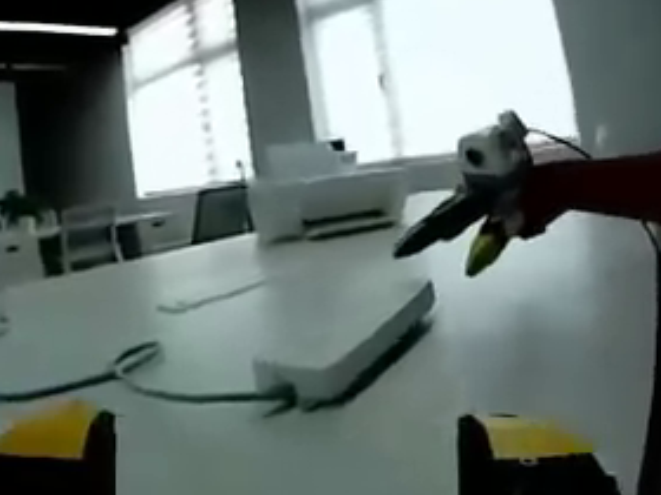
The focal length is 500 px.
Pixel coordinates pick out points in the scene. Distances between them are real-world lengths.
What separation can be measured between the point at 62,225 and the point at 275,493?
10.979 ft

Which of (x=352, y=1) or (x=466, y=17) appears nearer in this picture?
(x=466, y=17)

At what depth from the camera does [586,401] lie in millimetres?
274

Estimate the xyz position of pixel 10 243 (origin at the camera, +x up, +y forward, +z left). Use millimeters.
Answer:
(-29, 2694, 2033)

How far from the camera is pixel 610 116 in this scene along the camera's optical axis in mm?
2252

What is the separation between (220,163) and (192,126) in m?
0.480

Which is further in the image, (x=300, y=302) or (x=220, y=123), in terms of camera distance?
(x=220, y=123)

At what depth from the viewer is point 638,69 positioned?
6.868 ft

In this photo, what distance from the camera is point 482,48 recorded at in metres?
2.604

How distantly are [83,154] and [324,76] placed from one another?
3416mm

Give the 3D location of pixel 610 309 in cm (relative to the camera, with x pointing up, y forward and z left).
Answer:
(-6.6, 41.9, -26.9)

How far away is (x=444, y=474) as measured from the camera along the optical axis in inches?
9.28

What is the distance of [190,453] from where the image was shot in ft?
0.926

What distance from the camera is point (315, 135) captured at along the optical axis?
332.4 centimetres

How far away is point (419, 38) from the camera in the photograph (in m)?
2.808

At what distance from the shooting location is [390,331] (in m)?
0.412

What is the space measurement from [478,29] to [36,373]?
9.253 feet

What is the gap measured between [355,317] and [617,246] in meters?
0.465

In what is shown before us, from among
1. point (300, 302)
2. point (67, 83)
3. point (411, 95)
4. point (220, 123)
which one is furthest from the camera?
point (67, 83)

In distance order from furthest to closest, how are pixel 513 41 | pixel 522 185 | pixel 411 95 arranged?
pixel 411 95 > pixel 513 41 > pixel 522 185

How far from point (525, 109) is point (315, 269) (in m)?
2.187

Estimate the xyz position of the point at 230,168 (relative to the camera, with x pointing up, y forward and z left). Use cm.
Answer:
(63.9, 392.4, 81.3)
